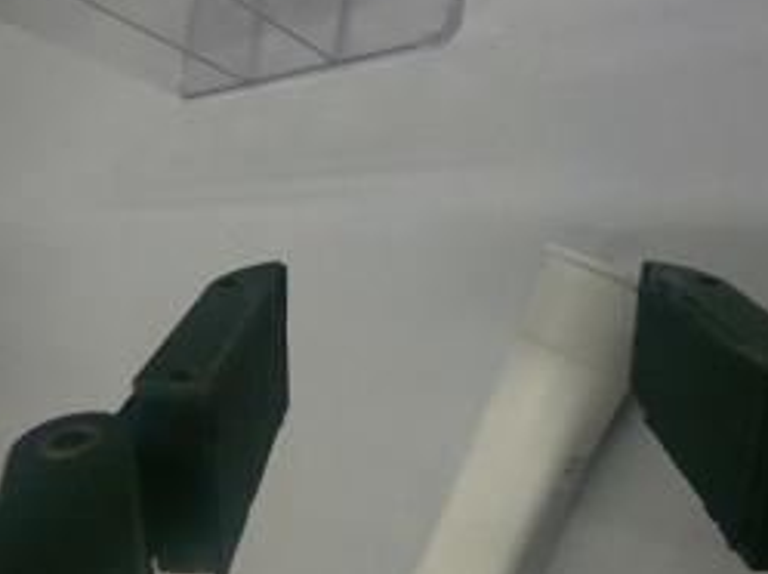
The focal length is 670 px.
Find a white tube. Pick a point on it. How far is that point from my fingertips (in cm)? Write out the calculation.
Where the fingertips would meet: at (455, 309), depth ≈ 11.2 cm
White tube: at (522, 470), depth ≈ 14.6 cm
Forward = object depth - fingertip depth = 14.6 - 11.2 = 3.4 cm
Right of the fingertips ≈ 1.7 cm
Down from the fingertips ≈ 3.7 cm
Distance = √(forward² + right² + down²) = √(3.4² + 1.7² + 3.7²) = 5.3 cm
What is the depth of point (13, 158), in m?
0.337
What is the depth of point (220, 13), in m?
0.182
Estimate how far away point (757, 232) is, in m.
0.131
